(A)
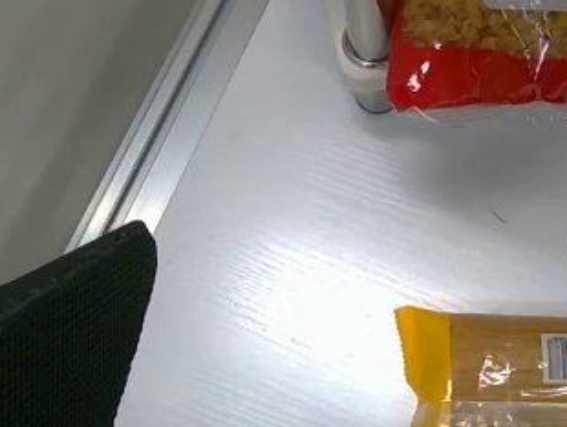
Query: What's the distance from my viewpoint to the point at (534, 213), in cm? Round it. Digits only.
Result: 39
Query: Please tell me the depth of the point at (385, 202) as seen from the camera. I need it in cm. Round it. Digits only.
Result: 40
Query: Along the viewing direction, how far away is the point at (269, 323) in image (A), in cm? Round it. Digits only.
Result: 39
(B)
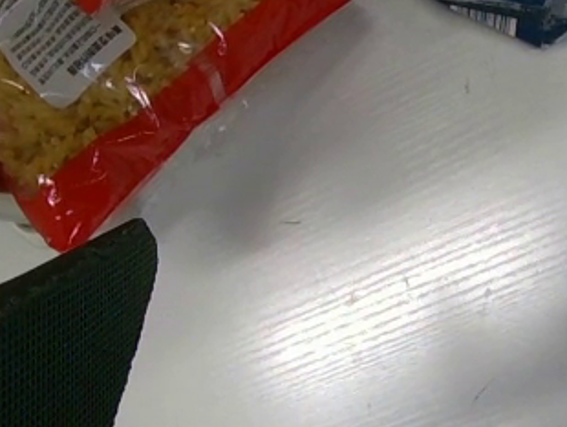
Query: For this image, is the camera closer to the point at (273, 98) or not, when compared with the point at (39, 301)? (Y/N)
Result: N.
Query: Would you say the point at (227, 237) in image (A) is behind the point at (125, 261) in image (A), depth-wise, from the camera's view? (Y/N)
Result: Y.
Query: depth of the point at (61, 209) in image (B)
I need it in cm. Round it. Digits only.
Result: 30
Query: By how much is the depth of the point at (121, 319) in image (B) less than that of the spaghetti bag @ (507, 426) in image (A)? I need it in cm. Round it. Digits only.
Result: 20
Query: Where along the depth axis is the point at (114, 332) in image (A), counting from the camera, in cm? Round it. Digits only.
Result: 13
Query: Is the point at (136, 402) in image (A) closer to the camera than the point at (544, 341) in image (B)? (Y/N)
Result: N.
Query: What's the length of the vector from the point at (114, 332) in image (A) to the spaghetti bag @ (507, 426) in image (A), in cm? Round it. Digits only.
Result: 26
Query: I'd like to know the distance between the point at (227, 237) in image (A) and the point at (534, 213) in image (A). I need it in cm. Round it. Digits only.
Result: 17
